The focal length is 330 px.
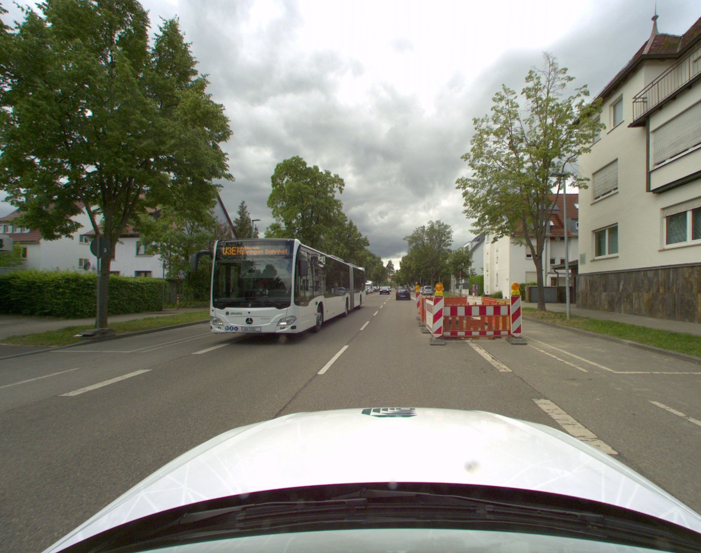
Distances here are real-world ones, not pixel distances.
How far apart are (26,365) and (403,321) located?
11515mm

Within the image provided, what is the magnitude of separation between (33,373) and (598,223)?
21.6 meters

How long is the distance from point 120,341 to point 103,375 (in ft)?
15.4

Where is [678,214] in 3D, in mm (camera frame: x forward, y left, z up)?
(12305, -13643, 2583)

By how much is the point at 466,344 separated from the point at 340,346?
11.0 feet

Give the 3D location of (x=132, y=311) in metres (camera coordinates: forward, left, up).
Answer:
(17.82, 10.88, -1.76)

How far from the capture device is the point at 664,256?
11577 mm

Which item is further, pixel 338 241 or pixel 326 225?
pixel 338 241

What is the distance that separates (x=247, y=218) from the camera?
155ft

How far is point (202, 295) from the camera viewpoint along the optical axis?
23.8m

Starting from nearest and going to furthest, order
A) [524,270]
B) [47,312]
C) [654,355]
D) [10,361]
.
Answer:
[654,355]
[10,361]
[47,312]
[524,270]

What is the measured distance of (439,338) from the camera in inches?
544

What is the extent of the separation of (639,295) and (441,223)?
59.2 meters

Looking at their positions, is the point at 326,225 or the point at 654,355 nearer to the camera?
the point at 654,355

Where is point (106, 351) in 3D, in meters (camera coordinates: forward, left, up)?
(8.98, 6.10, -1.88)

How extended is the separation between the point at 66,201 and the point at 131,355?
7.46 meters

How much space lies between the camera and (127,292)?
17330 mm

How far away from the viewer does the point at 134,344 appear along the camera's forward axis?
9957mm

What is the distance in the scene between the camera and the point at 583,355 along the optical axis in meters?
6.61

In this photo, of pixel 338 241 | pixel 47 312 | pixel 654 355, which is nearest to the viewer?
pixel 654 355

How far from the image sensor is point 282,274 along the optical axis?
10068 millimetres

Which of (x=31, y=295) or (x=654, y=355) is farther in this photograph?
(x=31, y=295)

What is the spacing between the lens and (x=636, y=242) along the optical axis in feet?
43.0
